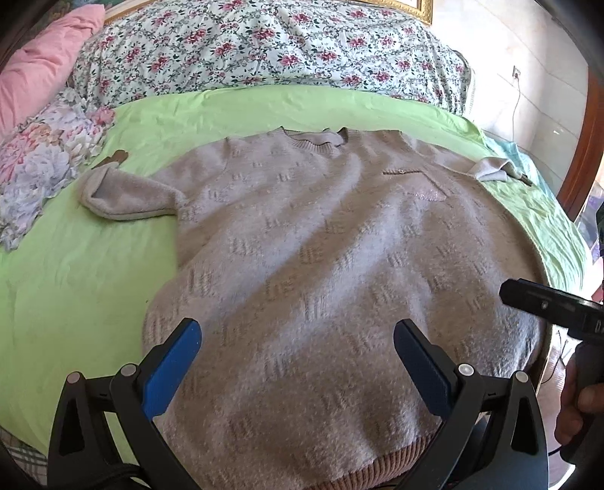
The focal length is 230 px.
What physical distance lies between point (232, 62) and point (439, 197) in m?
0.549

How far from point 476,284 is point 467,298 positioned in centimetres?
2.2

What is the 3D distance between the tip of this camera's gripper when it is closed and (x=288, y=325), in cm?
3.5

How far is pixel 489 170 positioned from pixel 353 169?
0.310 meters

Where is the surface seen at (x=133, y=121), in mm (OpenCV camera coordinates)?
(-404, -327, 397)

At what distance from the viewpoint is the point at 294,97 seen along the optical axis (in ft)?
1.600

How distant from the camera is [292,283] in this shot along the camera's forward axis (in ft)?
0.609

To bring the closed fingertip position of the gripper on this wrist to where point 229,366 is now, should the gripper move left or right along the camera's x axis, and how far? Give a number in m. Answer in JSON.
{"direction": "left", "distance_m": 0.046}

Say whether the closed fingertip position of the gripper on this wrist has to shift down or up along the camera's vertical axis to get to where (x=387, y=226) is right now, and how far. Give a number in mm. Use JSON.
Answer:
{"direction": "up", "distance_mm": 64}

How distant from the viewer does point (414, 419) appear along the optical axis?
0.118m

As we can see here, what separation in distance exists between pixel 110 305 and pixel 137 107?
53.6 centimetres

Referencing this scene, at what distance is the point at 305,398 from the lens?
13.3cm

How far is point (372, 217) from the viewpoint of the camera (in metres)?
0.230

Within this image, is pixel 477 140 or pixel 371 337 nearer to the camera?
pixel 371 337

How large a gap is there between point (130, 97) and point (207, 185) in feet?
1.618

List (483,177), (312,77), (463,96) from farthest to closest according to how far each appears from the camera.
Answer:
(463,96)
(312,77)
(483,177)

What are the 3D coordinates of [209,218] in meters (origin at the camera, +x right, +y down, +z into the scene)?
(-0.092, -0.038, 0.231)

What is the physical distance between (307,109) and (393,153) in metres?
0.255

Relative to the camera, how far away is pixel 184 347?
87 millimetres

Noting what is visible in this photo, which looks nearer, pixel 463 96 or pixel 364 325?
pixel 364 325

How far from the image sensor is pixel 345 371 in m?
0.144

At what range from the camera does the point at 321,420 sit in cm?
12.4

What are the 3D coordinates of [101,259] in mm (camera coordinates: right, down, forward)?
(-224, 6, 198)

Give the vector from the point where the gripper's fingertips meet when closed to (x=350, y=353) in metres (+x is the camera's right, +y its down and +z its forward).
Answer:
(0.038, 0.036, 0.023)

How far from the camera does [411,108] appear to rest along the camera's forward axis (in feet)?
1.809

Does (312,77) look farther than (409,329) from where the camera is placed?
Yes

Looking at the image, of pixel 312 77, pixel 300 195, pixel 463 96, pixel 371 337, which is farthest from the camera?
pixel 463 96
